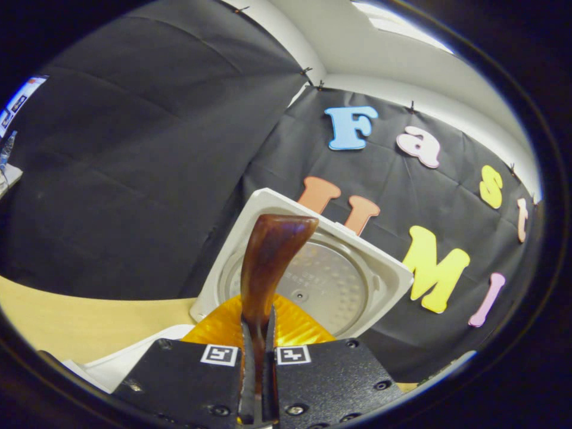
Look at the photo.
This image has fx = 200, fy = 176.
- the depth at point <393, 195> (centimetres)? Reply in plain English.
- The camera sees point <393, 195> at a depth of 65.4 cm.
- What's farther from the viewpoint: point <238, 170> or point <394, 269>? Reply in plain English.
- Measured from the camera, the farther of point <238, 170> and point <394, 269> is point <238, 170>.
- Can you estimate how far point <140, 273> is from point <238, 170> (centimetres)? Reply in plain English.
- The distance from point <238, 170> to point <140, 273> is 63.5 cm.
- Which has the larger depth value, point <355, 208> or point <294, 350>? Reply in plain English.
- Measured from the camera, the farther of point <355, 208> and point <294, 350> is point <355, 208>.
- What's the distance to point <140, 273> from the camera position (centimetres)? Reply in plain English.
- Point <140, 273> appears at a camera distance of 56.6 cm.
